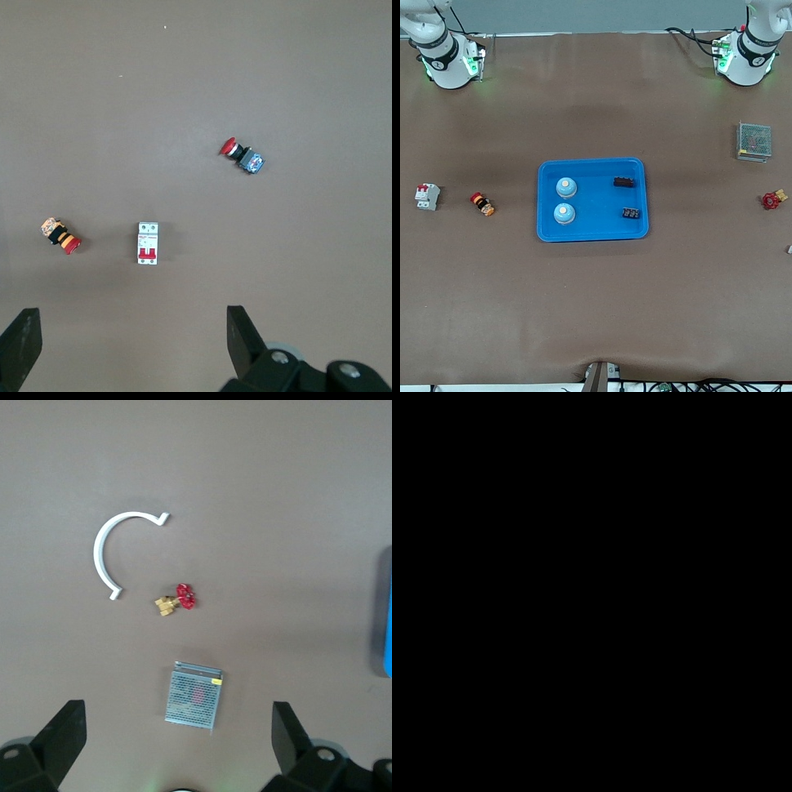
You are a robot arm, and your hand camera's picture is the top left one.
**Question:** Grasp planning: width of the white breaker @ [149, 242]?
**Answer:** 3.7 centimetres

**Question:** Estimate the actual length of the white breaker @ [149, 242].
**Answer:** 7.7 centimetres

